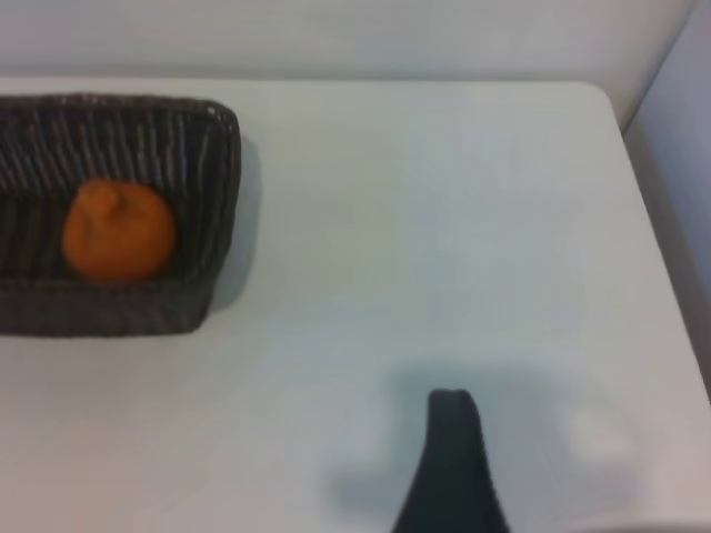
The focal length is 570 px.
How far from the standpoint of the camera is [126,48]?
2.179 feet

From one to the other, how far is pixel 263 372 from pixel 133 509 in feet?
0.453

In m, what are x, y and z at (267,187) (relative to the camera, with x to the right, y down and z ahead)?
(-0.101, -0.074, 0.625)

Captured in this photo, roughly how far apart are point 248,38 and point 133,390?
40.7 centimetres

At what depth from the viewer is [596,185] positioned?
635mm

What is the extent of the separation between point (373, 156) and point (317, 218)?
11.2cm

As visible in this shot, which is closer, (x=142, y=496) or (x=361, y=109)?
(x=142, y=496)

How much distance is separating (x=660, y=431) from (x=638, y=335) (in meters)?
0.089

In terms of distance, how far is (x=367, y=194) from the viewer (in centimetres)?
61.9

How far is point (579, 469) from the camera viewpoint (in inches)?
17.82

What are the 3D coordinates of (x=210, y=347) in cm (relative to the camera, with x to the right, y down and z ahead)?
(-13.2, 8.2, 50.7)

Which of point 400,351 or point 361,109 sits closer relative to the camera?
point 400,351

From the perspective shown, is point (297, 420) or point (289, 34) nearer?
point (297, 420)

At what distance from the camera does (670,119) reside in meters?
0.690

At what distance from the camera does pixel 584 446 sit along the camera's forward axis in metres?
0.464

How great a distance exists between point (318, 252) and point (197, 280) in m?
0.147

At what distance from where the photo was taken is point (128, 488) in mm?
433

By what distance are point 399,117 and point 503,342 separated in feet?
1.034

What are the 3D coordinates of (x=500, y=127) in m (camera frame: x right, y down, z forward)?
(0.170, -0.154, 0.690)

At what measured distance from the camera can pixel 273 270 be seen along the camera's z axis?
0.558m

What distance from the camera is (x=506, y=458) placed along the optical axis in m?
0.460
